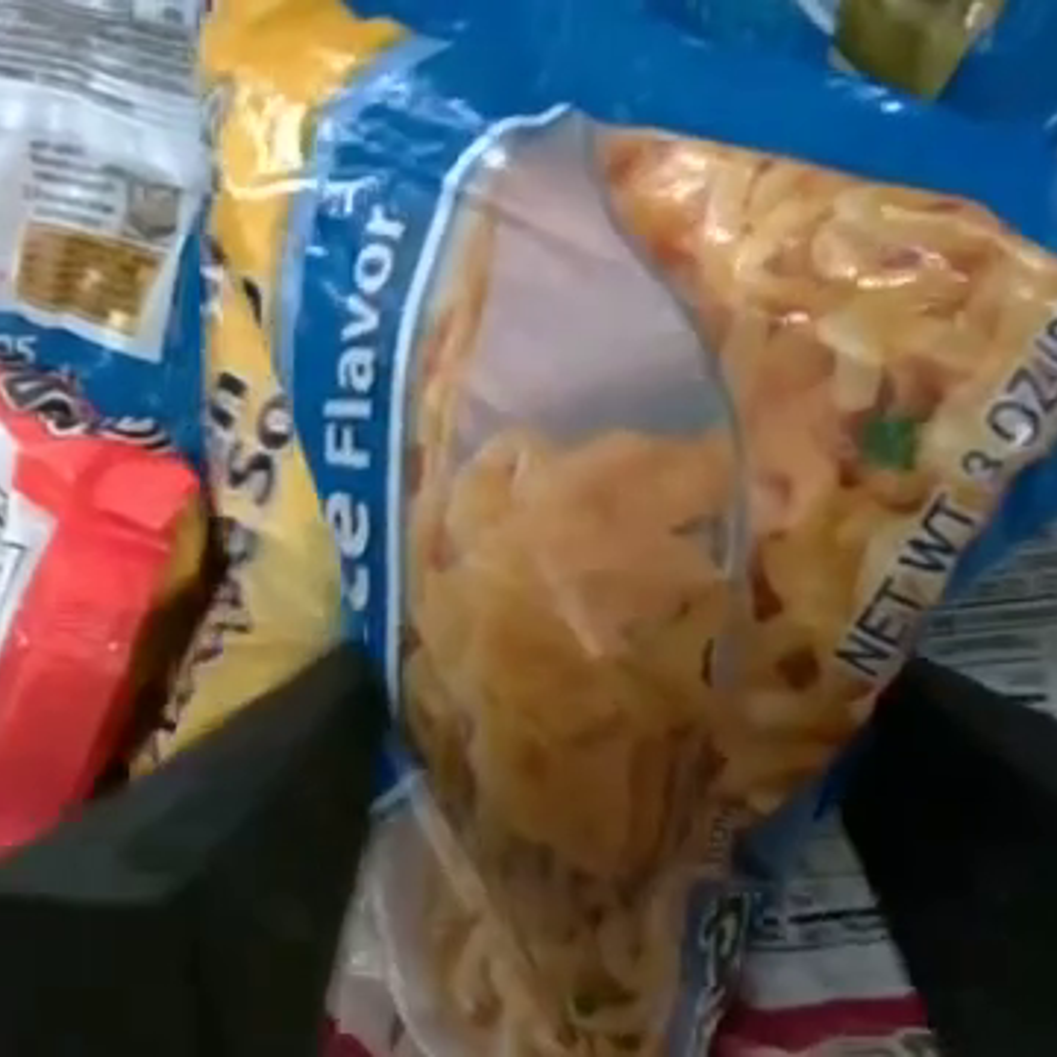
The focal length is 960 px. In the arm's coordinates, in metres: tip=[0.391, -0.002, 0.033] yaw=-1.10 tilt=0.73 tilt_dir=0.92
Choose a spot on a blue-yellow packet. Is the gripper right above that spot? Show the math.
Blue-yellow packet: pixel (594, 562)
Going straight down, the gripper lands at: (592, 688)
Error right in the picture ≈ 0.012 m
Error up in the picture ≈ 0.005 m
Picture right, in the arm's axes = (cos(yaw), sin(yaw)) = (cos(-1.10), sin(-1.10)) = (0.454, -0.891)
Picture up, in the arm's axes = (-sin(yaw), cos(yaw)) = (0.891, 0.454)
Move = error right × picture right + error up × picture up = 0.012 × (0.454, -0.891) + 0.005 × (0.891, 0.454) = (0.010, -0.008) m
New position = tip + move = (0.391, -0.002) + (0.010, -0.008) = (0.401, -0.010) m
Distance to move = √(0.010² + (-0.008)²) = 0.013 m
Lined up (within 0.02 m)? 0.013 < 0.02, so yes
